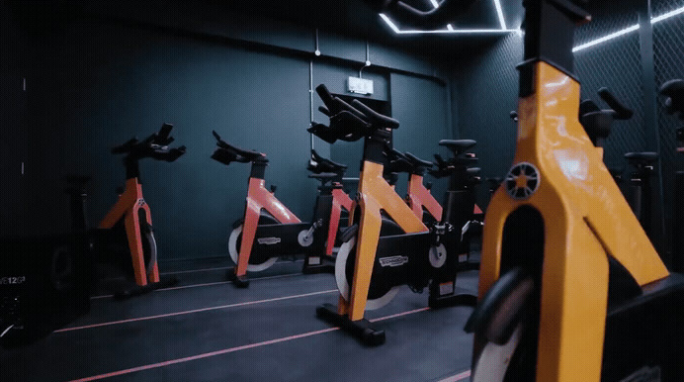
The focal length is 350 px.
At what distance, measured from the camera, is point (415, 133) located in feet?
20.4

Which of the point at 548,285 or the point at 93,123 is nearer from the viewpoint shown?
the point at 548,285

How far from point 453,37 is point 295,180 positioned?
3497 millimetres

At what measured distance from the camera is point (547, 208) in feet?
2.29

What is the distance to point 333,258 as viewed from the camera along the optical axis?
4.01 meters

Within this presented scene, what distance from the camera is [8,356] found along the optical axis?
70.7 inches

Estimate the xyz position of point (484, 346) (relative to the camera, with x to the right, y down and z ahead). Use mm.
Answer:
(289, 316, 707)

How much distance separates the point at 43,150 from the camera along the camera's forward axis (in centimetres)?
377

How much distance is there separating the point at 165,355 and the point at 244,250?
153 centimetres

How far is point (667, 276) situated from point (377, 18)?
4.90m

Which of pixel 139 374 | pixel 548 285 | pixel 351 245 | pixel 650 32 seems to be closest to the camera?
pixel 548 285

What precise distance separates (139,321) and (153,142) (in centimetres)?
160

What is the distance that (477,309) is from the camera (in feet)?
2.19

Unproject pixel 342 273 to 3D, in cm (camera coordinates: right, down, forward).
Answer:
(0, 49, 207)

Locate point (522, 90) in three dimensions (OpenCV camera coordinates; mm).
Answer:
(415, -231, 801)

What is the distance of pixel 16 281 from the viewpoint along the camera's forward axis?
69.1 inches

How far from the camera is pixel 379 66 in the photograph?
5.85 m

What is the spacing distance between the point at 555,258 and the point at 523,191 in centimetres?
15

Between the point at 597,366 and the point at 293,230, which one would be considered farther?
the point at 293,230

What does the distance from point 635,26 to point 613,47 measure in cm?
27

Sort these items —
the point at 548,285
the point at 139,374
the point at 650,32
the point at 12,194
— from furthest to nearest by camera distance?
the point at 650,32 → the point at 12,194 → the point at 139,374 → the point at 548,285

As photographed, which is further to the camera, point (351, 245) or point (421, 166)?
point (421, 166)

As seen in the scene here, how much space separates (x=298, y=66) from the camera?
17.2ft
